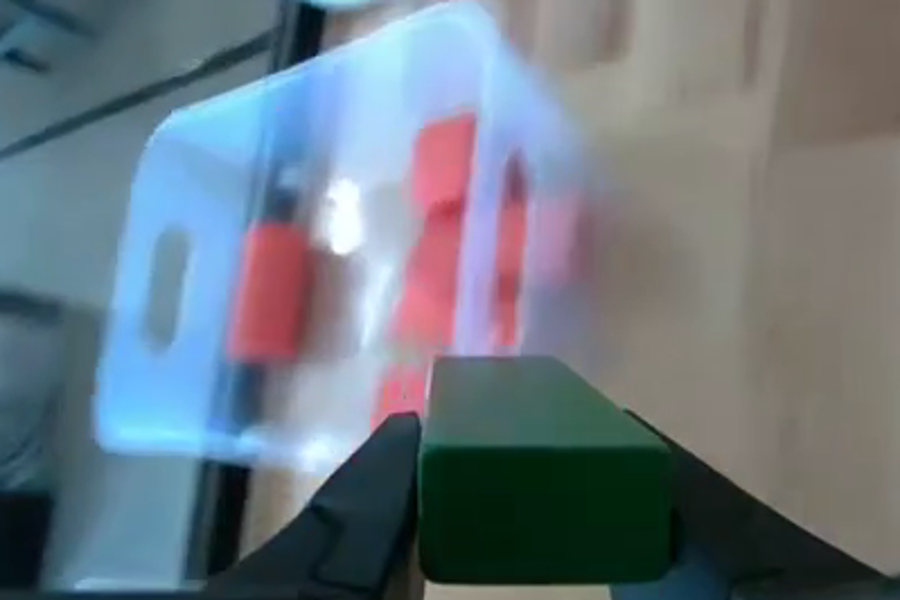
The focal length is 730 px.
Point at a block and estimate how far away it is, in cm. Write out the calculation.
Location: (544, 472)
Opposite edges: (420, 470), (673, 470)
Apparent span = 673 − 420 = 253 px
True span ≈ 2.5 cm
Depth = focal length × true span / apparent span = 730 × 2.5 / 253 = 7.2 cm
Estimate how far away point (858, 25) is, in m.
0.207
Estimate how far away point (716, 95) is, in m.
0.232
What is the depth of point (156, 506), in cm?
200.4
